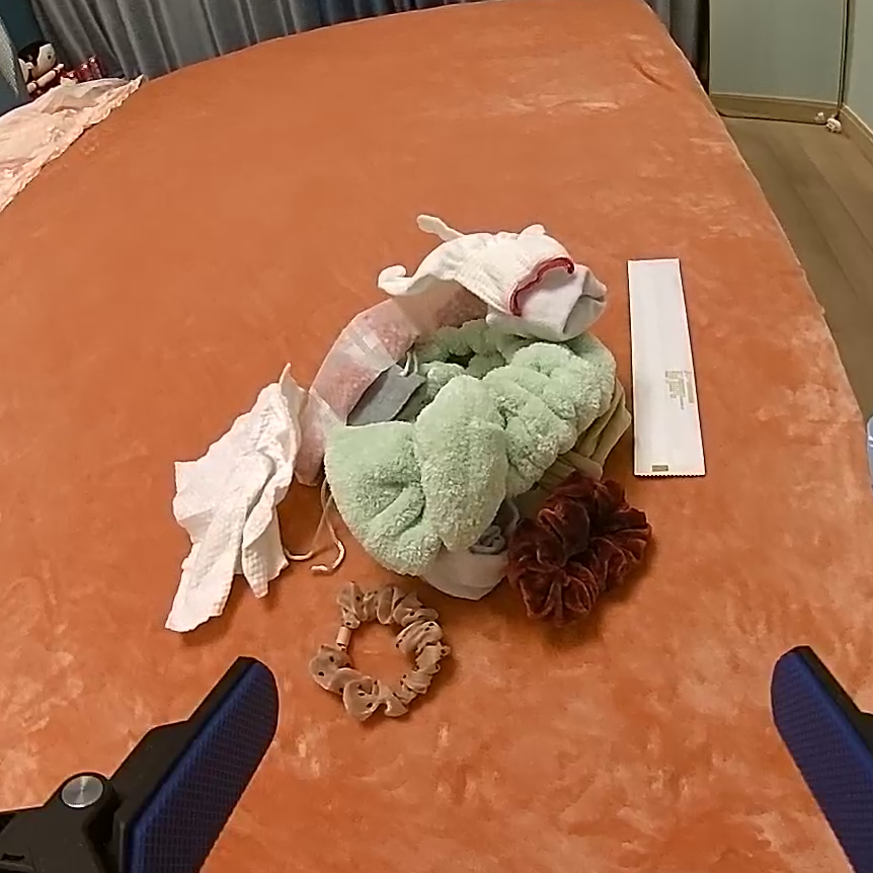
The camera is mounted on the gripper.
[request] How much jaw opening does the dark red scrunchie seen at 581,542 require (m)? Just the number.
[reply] 0.06
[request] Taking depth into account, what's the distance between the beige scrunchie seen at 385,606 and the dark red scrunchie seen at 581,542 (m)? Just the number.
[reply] 0.11
